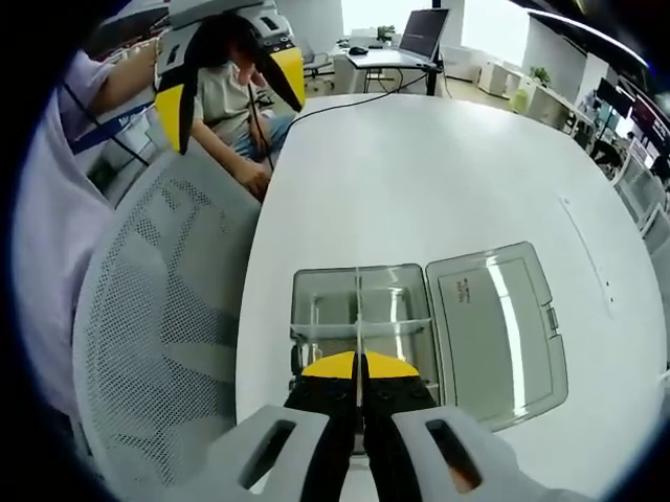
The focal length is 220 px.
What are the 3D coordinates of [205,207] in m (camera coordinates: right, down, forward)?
(-0.187, -0.060, 0.234)

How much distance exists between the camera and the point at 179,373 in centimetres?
15.5

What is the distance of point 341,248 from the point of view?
10.36 inches

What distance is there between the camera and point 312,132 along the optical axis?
0.426 metres

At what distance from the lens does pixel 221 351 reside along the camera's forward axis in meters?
0.213

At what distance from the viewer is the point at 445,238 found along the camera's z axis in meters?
0.263

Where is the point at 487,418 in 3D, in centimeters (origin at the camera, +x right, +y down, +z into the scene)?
(10.8, 13.1, 11.4)

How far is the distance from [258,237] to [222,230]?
0.169 feet

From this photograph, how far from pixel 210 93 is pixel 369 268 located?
0.965m

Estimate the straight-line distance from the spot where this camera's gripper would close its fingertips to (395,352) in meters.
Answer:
0.084

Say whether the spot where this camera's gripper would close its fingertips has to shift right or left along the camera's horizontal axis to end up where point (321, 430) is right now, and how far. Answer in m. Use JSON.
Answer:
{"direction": "left", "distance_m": 0.020}

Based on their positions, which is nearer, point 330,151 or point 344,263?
point 344,263

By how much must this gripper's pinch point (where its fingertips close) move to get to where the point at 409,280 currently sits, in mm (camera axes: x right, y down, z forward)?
(42, -32, 68)

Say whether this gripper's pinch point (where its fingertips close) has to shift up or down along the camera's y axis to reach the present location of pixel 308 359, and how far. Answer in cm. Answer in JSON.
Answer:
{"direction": "down", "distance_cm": 3.1}

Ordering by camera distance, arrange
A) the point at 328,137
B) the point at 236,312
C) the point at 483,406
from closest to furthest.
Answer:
the point at 483,406
the point at 236,312
the point at 328,137

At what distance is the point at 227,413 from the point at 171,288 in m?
0.160

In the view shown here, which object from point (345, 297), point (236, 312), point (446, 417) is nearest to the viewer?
point (446, 417)

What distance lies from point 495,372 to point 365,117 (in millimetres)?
538

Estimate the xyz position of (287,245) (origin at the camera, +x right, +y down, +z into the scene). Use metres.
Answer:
(-0.081, -0.012, 0.270)

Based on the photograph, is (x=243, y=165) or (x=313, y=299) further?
(x=243, y=165)

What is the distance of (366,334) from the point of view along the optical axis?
0.197 m

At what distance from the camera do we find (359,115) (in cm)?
46.1

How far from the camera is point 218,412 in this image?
16.9 centimetres

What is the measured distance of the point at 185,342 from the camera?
17.9 centimetres

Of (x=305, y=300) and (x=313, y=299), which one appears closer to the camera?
(x=305, y=300)

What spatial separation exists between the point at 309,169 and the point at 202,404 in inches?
14.75

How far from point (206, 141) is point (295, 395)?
846 millimetres
